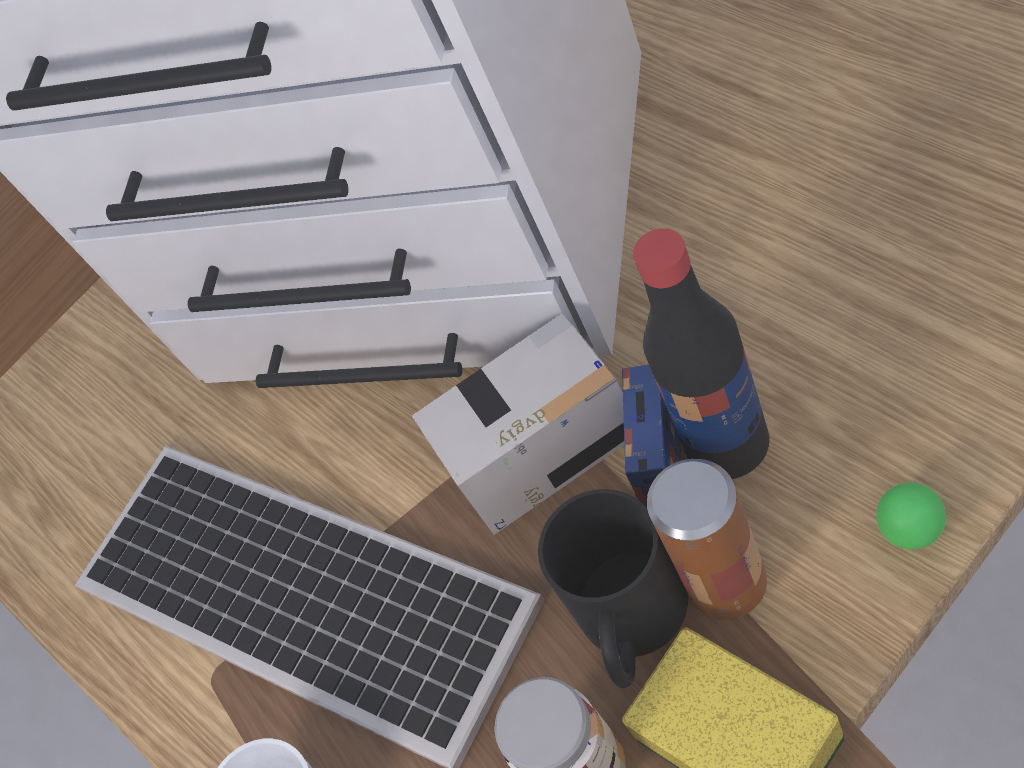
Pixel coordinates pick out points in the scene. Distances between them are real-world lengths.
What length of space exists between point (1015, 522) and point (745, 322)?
2.910 ft

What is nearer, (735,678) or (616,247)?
(735,678)

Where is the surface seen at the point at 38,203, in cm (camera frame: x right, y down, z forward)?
(-32.3, -12.3, 91.3)

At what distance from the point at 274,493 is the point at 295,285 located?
169mm

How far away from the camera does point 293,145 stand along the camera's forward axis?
827 millimetres

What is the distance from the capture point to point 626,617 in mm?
831

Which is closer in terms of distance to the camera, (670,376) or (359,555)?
(670,376)

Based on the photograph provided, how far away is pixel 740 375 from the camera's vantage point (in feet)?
2.774

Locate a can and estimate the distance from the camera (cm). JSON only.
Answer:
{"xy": [708, 538], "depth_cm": 77.4}

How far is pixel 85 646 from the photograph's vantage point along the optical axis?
102.4 cm

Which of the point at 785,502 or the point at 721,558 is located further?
the point at 785,502

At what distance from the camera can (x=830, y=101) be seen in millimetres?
1079

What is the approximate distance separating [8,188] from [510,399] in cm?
128.5

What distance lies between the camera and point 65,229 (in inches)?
37.70

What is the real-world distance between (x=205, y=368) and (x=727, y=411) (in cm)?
44.9

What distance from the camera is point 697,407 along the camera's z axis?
851 millimetres

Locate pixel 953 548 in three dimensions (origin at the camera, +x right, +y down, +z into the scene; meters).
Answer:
(0.283, 0.106, 0.860)

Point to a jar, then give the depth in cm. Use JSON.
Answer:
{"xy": [554, 729], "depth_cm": 77.4}

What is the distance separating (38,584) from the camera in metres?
1.069
